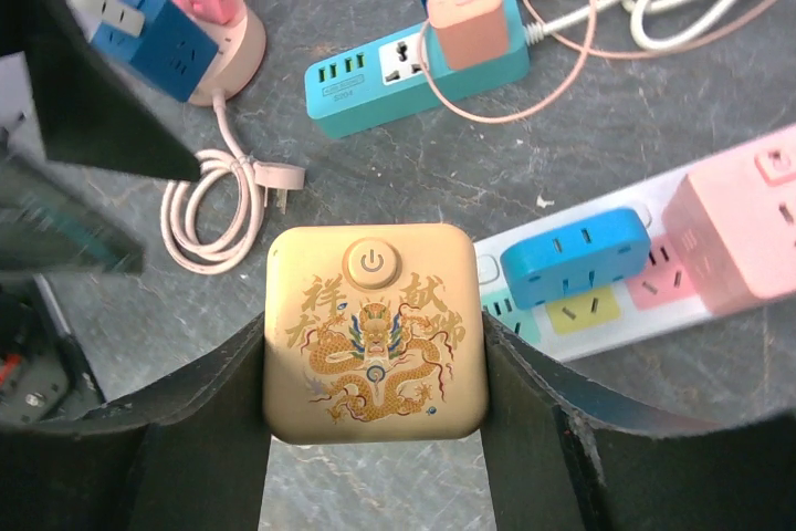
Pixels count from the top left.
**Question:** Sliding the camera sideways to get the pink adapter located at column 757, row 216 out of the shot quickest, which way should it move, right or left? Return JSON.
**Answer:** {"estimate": "left"}

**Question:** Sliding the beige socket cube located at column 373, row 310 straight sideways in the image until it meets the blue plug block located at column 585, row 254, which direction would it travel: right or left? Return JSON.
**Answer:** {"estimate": "right"}

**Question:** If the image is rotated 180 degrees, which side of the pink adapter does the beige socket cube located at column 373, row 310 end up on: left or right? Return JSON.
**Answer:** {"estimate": "right"}

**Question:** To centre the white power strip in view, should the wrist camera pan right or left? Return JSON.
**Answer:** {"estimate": "right"}

